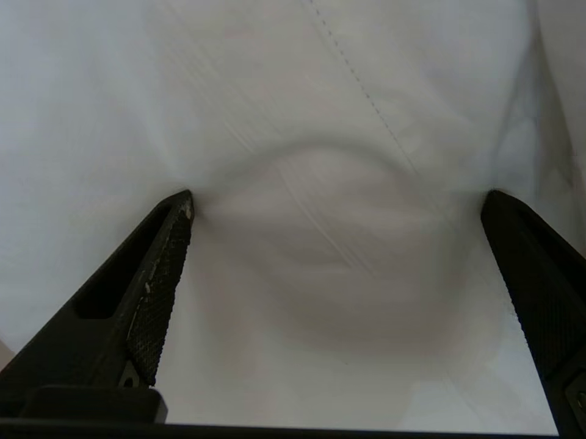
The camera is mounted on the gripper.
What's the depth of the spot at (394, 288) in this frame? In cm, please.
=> 15.1 centimetres.
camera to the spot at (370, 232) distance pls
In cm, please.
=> 14.1 centimetres.
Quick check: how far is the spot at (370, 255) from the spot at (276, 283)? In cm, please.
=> 3.6 centimetres.
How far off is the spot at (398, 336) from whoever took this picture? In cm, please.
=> 16.0 centimetres.
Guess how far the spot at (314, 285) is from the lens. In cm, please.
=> 14.9 centimetres.
